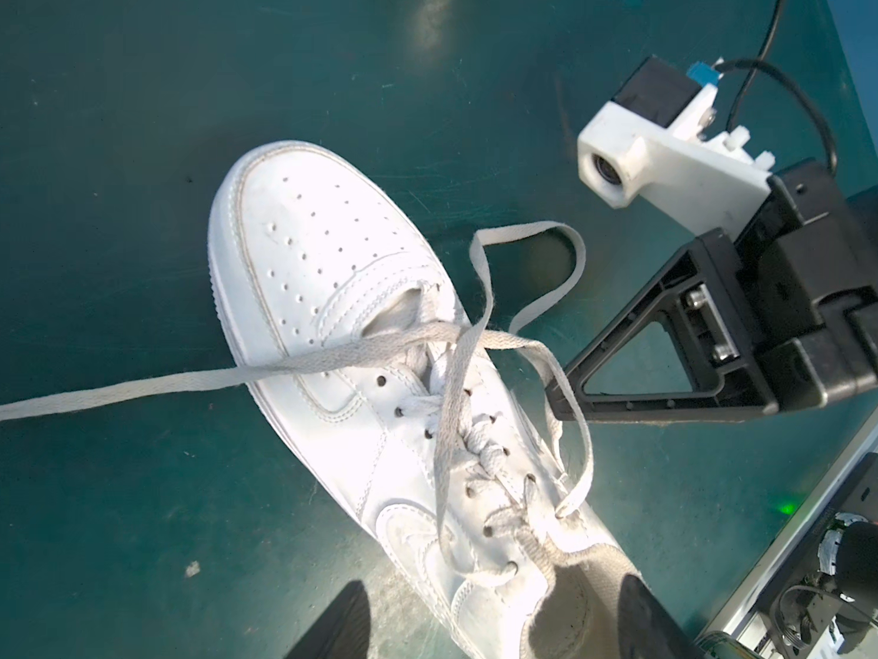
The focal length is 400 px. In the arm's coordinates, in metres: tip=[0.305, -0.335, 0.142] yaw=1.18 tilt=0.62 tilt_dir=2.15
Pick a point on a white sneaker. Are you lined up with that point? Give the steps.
White sneaker: at (325, 268)
Spot straight below the gripper: (429, 521)
Error right in the picture ≈ -0.036 m
Error up in the picture ≈ 0.087 m
Picture right, in the arm's axes = (cos(yaw), sin(yaw)) = (cos(1.18), sin(1.18)) = (0.381, 0.925)
Picture up, in the arm's axes = (-sin(yaw), cos(yaw)) = (-0.925, 0.381)
Move = error right × picture right + error up × picture up = -0.036 × (0.381, 0.925) + 0.087 × (-0.925, 0.381) = (-0.094, 0.000) m
Goal = tip + move = (0.305, -0.335) + (-0.094, 0.000) = (0.211, -0.335) m
Distance to move = √((-0.094)² + 0.000²) = 0.094 m
Lined up (within 0.02 m)? 0.094 ≥ 0.02, so no
